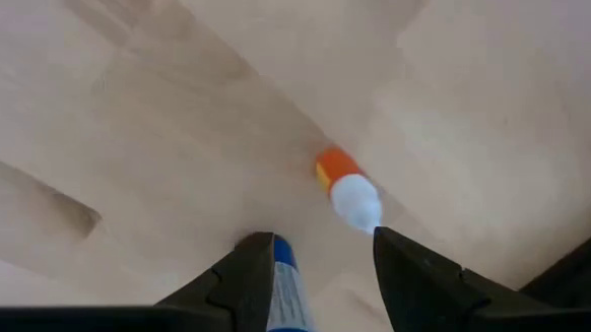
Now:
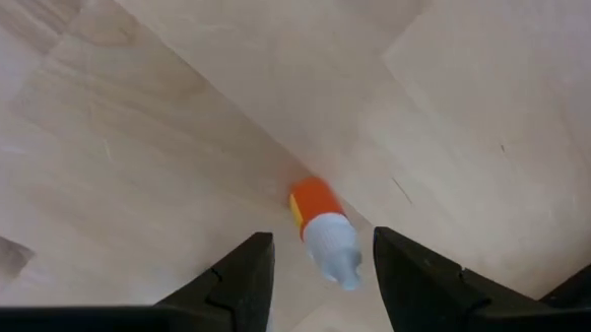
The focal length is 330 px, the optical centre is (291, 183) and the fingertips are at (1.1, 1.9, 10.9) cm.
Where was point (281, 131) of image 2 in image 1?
[309, 107]
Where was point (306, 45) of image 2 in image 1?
[329, 36]
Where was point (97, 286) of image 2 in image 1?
[153, 250]
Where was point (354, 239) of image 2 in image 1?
[376, 195]
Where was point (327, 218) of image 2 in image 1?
[350, 179]
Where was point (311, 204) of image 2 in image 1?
[335, 168]
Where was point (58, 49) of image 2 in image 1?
[130, 41]
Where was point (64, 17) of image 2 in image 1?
[135, 14]
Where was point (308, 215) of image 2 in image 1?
[334, 177]
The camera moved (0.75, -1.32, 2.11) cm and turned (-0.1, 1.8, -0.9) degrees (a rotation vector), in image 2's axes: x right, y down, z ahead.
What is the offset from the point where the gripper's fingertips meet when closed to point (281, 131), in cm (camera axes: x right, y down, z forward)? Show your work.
Match in image 1: (309, 107)
Lens distortion: small
Corrected for the turn = (309, 107) rotated by (0.1, -1.8, 0.9) degrees = (300, 107)
Disparity in y = 107 − 131 = -24 px
Pixels from centre = 107 − 183 = -76 px
Depth = (focal length × move down − pixels from centre × move ahead) / disparity = (330 × (-1.32) − (-76) × 2.11) / (-24) = (-435.6 − (-160.36)) / (-24) = -275.24 / (-24) = 11.5 cm
Right of the camera = (x − centre x) × depth / focal length = (281 − 291) × 11.5 / 330 = -0.3 cm
Down from the camera = (y − centre y) × depth / focal length = (131 − 183) × 11.5 / 330 = -1.8 cm
From the fingertips = (right, down, depth) − fingertips = (-0.3, -1.8, 11.5) − (1.1, 1.9, 10.9) = (-1.4, -3.7, 0.6) cm
Between the fingers? no
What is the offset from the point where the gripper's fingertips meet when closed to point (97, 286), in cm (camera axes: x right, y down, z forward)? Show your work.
Match in image 1: (153, 250)
Lens distortion: small
Corrected for the turn = (153, 250) rotated by (0.1, -1.8, 0.9) degrees = (140, 248)
Disparity in x = 140 − 97 = 43 px
Pixels from centre = 140 − 291 = -151 px
Depth = (focal length × move right − pixels from centre × move ahead) / disparity = (330 × 0.75 − (-151) × 2.11) / 43 = (247.5 − (-318.61)) / 43 = 566.11 / 43 = 13.2 cm
Right of the camera ≈ -7.9 cm
Down from the camera ≈ 4.2 cm
From the fingertips = (right, down, depth) − fingertips = (-7.9, 4.2, 13.2) − (1.1, 1.9, 10.9) = (-9.0, 2.3, 2.3) cm
Between the fingers? no
